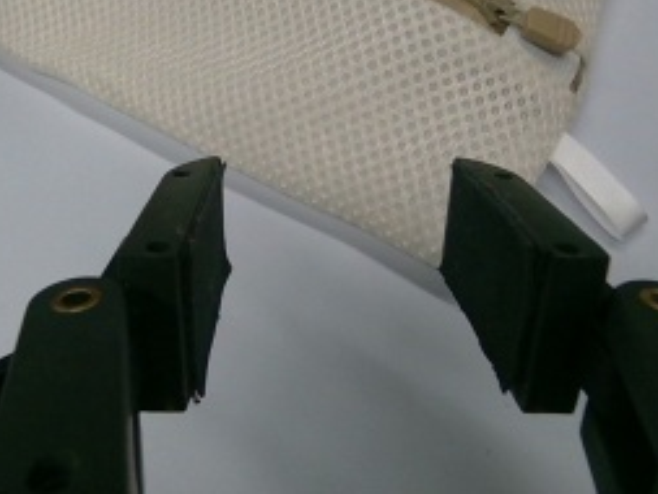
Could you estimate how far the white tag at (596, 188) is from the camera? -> About 16.3 cm.
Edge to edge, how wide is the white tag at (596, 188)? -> About 1.3 cm.
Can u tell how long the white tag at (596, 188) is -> About 3.1 cm.
